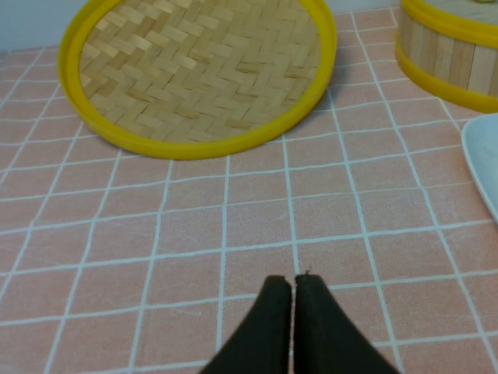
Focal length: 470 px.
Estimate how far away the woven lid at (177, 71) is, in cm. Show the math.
Real size ≈ 22.3 cm
Edges: (80, 71), (316, 71)
Size in the image = 316 − 80 = 236 px
Depth = focal length × real size ÷ size in the image = 470 × 22.3 ÷ 236 = 44.4 cm
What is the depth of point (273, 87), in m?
0.437
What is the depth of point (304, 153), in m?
0.383
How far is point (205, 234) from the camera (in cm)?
32.5
